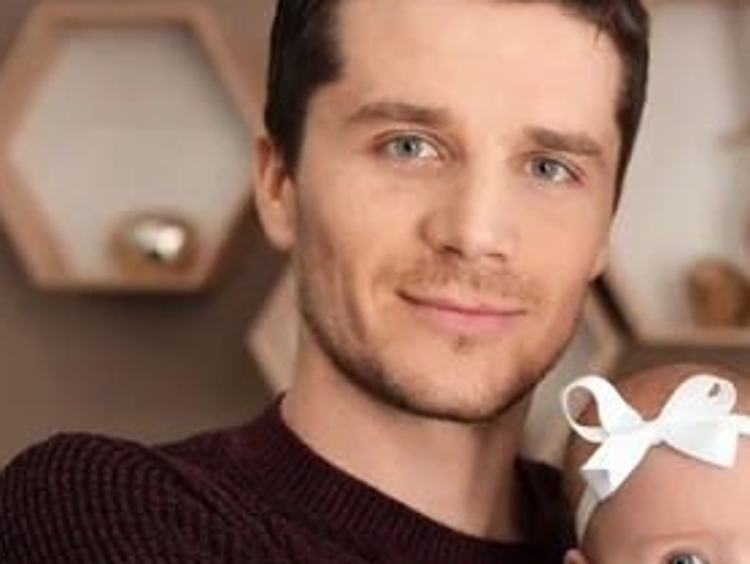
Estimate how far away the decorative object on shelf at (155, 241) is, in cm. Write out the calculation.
Endpoints: (111, 246), (199, 246)
Physical size: about 14.9 cm
Apparent size = 199 - 111 = 88 px
Focal length: about 1820 px
Distance from the camera = focal length * physical size / apparent size = 1820 * 14.9 / 88 = 308.2 cm
